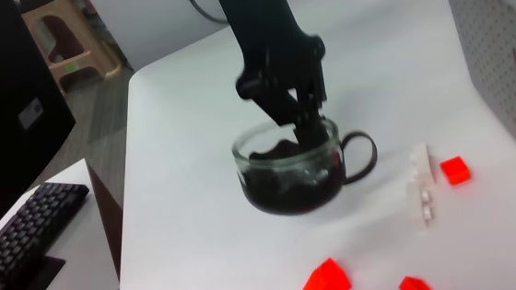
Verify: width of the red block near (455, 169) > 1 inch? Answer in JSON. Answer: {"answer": false}
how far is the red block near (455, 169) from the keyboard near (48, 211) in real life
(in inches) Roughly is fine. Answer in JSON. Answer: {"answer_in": 27}
